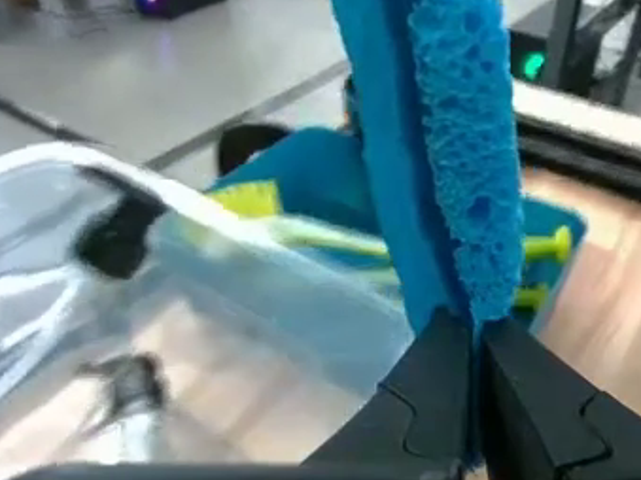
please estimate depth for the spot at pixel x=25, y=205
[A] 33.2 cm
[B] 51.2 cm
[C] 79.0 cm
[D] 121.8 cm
A
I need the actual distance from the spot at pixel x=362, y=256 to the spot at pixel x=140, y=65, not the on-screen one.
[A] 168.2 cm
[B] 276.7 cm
B
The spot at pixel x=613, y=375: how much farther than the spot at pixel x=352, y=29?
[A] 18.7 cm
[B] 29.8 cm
B
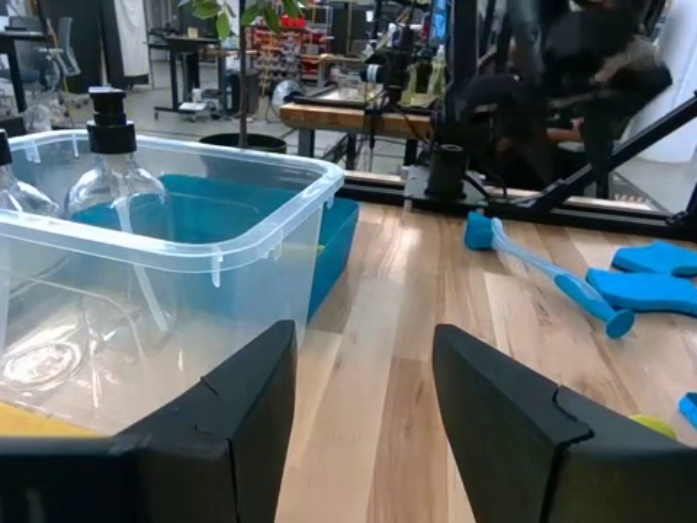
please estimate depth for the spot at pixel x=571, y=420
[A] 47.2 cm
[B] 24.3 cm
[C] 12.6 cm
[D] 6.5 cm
D
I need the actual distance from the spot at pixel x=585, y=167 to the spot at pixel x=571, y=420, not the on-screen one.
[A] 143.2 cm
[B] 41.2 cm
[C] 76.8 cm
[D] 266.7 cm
C
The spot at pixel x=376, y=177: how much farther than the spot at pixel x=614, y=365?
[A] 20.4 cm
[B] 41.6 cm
B
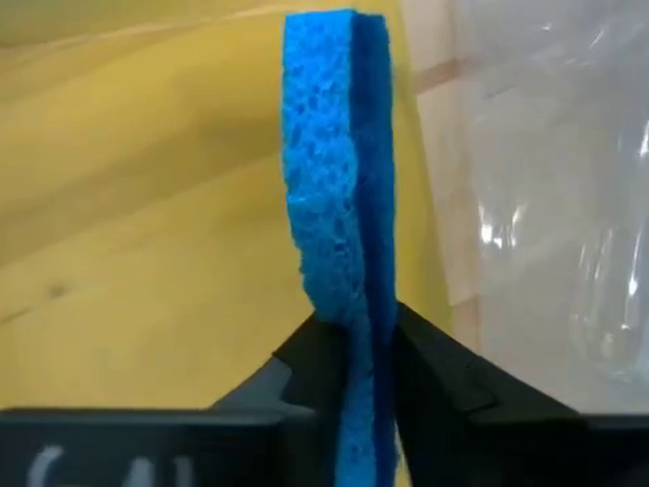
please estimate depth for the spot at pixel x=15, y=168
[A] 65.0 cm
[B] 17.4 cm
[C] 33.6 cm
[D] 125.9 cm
B
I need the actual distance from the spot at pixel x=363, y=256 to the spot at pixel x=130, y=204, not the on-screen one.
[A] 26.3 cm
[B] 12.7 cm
B
